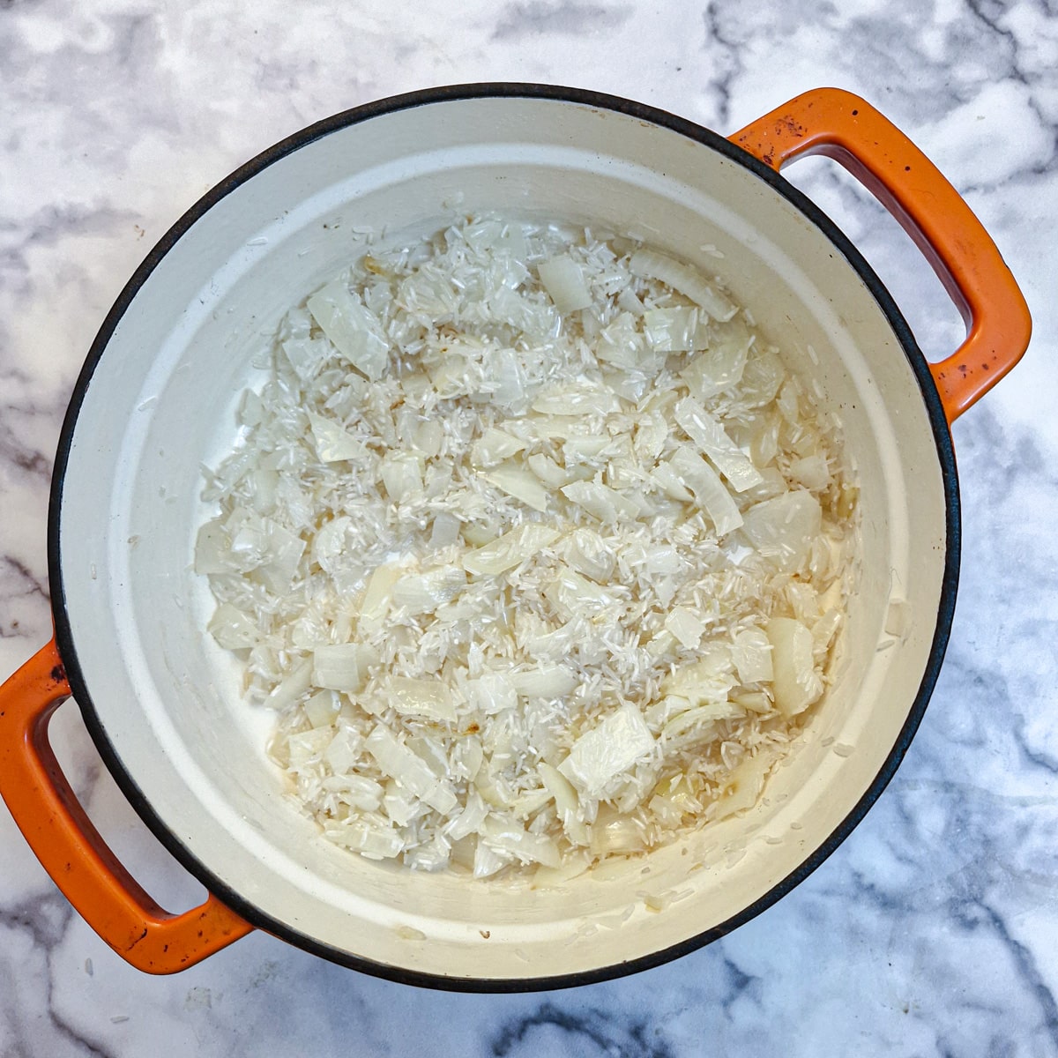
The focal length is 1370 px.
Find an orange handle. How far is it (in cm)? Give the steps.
Pixel: (917, 218)
Endpoints: (806, 94), (1016, 361)
Span in pixels = sqrt((1016 - 806)^2 + (361 - 94)^2) = 340 px
True span: about 9.3 cm
Distance = focal length * true span / span in pixels = 1370 * 9.3 / 340 = 37.5 cm
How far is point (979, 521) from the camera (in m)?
0.449
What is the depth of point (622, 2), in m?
0.453
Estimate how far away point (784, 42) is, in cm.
45.3
